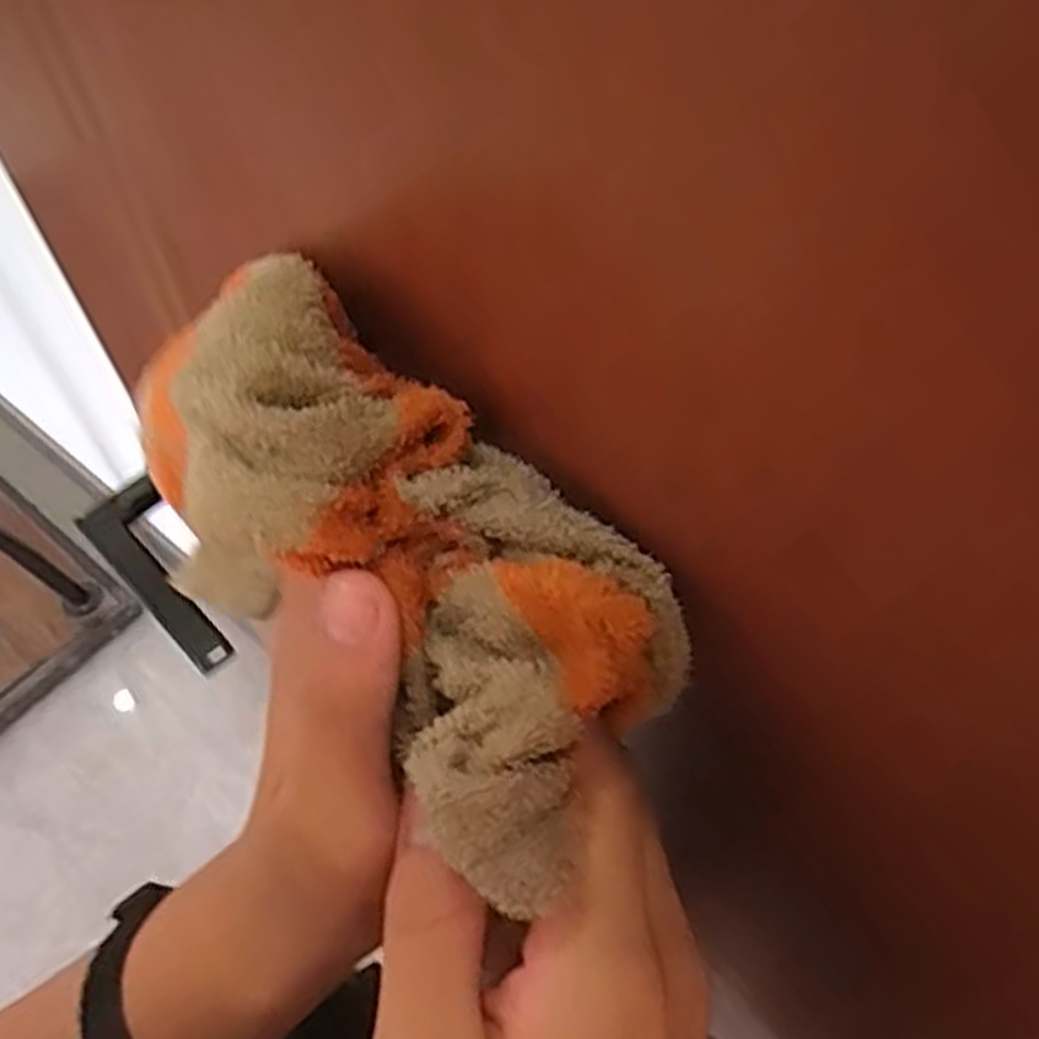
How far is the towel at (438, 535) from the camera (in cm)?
21.3
